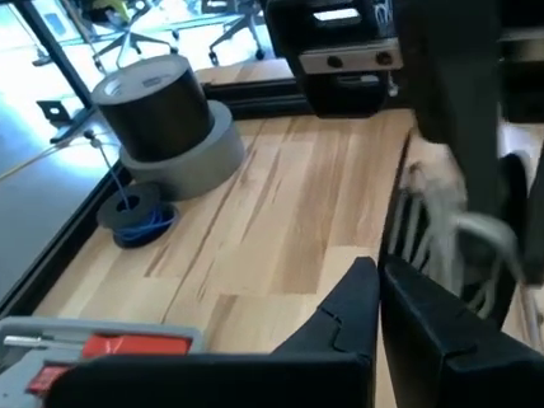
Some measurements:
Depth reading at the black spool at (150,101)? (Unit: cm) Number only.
40.6
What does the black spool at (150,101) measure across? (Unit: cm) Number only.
10.1
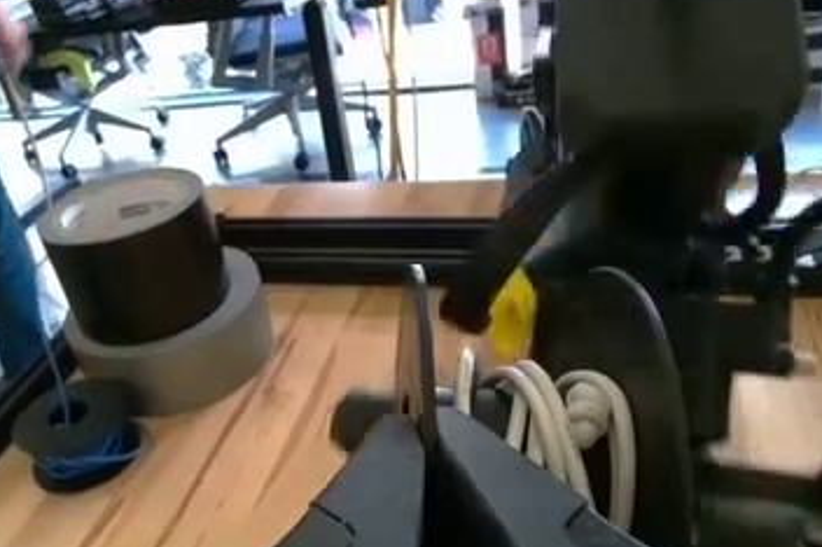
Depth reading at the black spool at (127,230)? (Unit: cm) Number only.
44.0
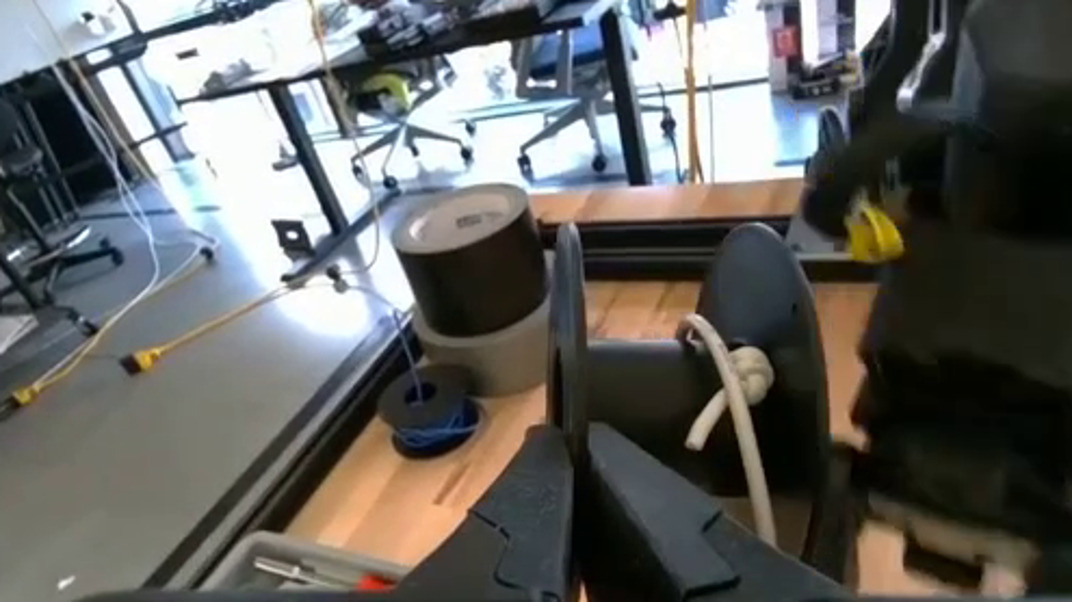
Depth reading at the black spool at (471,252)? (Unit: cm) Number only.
48.2
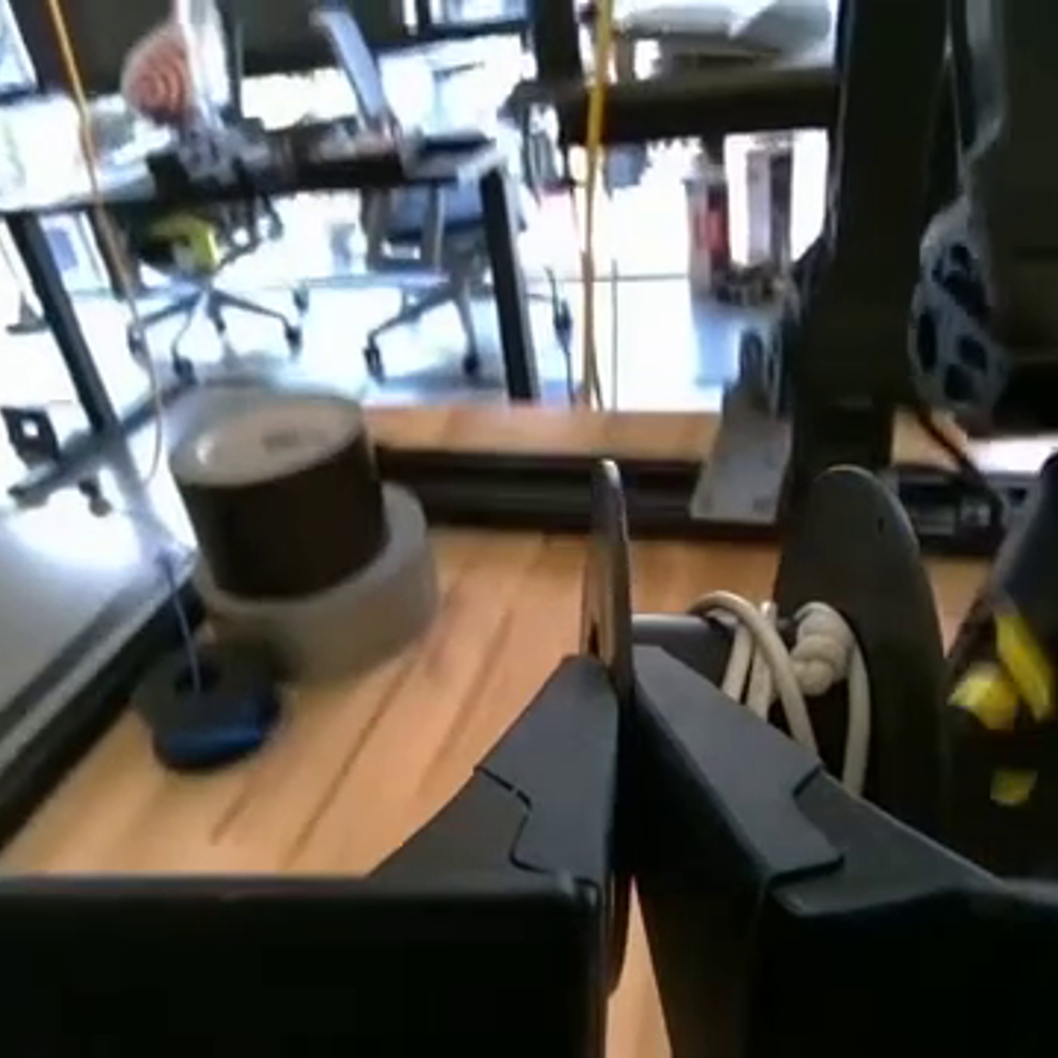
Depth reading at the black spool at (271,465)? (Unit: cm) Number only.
47.9
